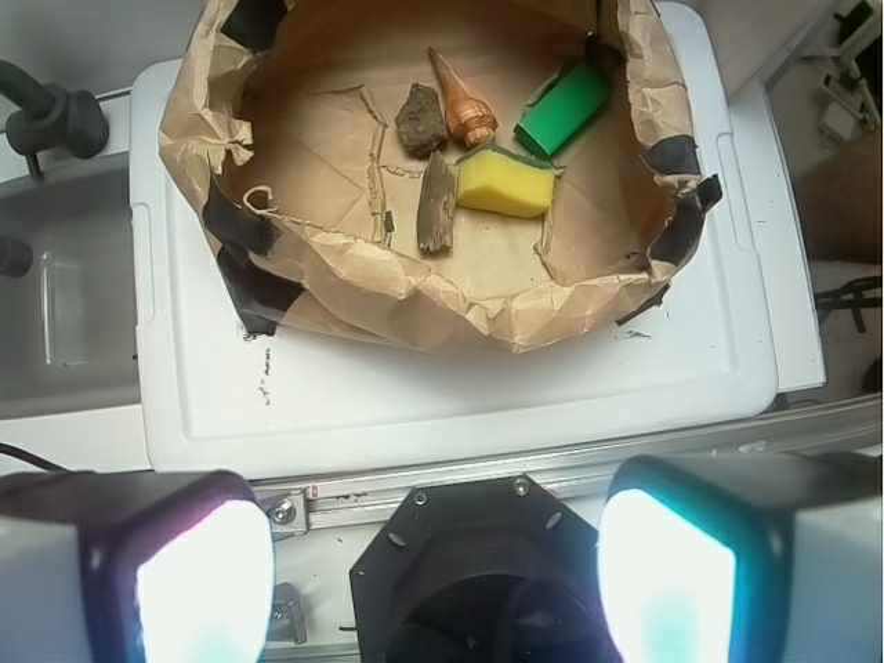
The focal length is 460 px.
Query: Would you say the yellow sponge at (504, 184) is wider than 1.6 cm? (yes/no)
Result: Yes
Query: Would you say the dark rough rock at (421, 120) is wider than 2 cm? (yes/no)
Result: Yes
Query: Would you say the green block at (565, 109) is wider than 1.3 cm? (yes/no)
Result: Yes
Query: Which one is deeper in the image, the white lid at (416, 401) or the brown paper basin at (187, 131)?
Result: The white lid
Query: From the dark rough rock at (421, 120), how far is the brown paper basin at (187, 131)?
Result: 14.5 cm
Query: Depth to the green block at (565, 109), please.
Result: 28.2 cm
